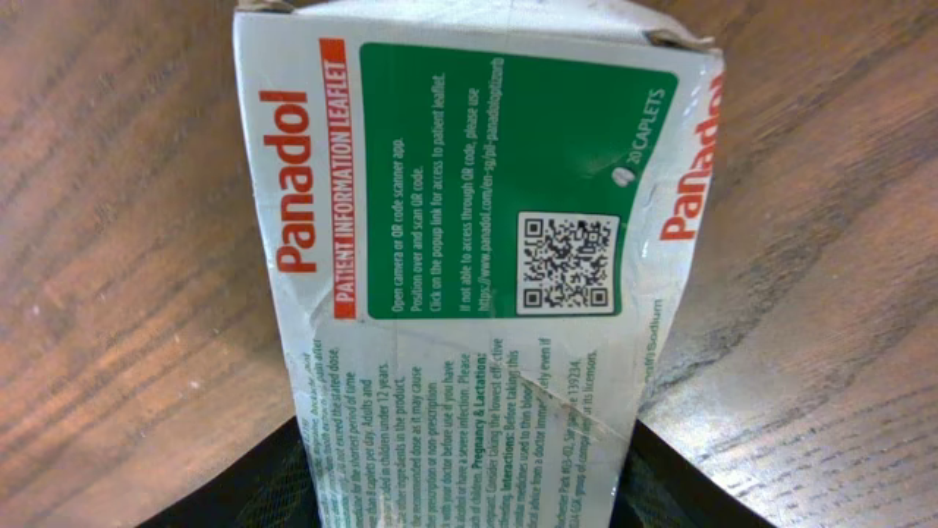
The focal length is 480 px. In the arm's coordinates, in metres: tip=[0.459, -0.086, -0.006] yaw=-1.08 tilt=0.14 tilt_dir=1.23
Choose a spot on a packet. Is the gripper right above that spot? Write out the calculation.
Packet: at (479, 137)
Going straight down, the gripper lands at: (466, 418)
Offset right in the image ≈ 0.003 m
Offset up in the image ≈ 0.059 m
Image right, in the arm's axes = (cos(yaw), sin(yaw)) = (cos(-1.08), sin(-1.08)) = (0.471, -0.882)
Image up, in the arm's axes = (-sin(yaw), cos(yaw)) = (0.882, 0.471)
Move = offset right × image right + offset up × image up = 0.003 × (0.471, -0.882) + 0.059 × (0.882, 0.471) = (0.053, 0.025) m
New position = tip + move = (0.459, -0.086) + (0.053, 0.025) = (0.512, -0.061) m
Length of the move = √(0.053² + 0.025²) = 0.059 m
Lined up (within 0.02 m)? 0.059 ≥ 0.02, so no
